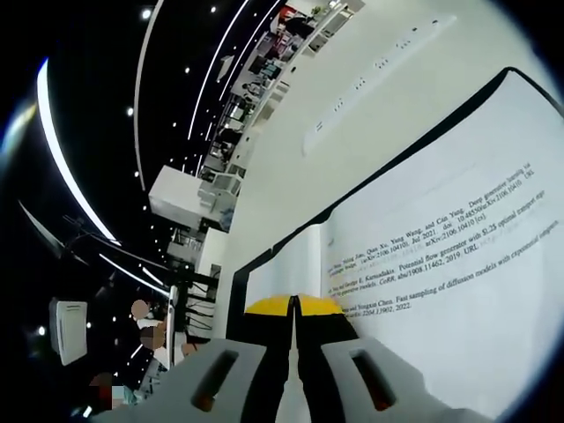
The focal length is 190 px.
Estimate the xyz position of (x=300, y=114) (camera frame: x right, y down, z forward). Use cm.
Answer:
(2.2, -21.7, 35.7)

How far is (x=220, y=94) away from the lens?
4.45 metres

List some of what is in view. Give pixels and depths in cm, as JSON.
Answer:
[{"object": "printed page", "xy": [441, 265], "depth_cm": 5.4}]

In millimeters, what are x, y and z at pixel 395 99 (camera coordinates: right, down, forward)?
(91, -101, 118)

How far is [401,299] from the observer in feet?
0.21

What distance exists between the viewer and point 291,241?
183 mm

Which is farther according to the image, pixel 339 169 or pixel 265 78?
pixel 265 78

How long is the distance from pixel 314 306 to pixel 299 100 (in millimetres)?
487

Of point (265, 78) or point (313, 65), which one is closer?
point (313, 65)

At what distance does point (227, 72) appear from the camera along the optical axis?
4.22 m

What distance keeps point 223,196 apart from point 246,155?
1206 millimetres

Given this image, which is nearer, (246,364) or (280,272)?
(246,364)

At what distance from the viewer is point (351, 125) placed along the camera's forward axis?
0.17m

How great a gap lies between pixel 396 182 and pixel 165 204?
467.0 centimetres

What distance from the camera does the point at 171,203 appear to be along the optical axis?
3649 millimetres

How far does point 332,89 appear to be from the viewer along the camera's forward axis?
0.25m

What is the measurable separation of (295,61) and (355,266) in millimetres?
2162

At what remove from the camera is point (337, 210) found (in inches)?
4.96
